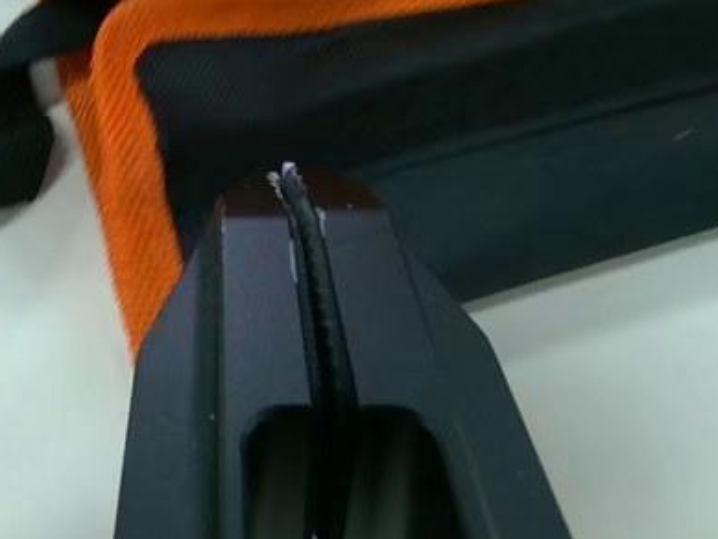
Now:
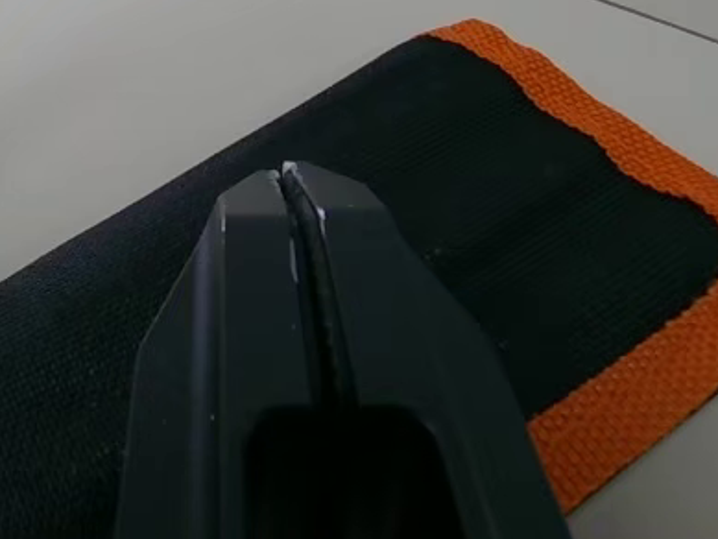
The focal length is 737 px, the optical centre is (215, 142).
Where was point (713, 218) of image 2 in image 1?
out of view
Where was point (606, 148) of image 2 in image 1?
out of view
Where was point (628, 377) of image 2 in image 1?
out of view
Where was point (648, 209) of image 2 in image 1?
out of view
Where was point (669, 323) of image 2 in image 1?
out of view
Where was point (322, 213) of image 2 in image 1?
on the gripper
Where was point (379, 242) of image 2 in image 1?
on the gripper
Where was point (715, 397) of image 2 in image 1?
out of view
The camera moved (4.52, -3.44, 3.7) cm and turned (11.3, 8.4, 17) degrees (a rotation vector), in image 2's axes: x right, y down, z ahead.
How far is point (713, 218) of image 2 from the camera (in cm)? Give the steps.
Match in image 1: out of view, so can't triangulate
Estimated depth ≈ 11.1 cm
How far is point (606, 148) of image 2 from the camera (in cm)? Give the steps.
Match in image 1: out of view, so can't triangulate
Estimated depth ≈ 12.5 cm
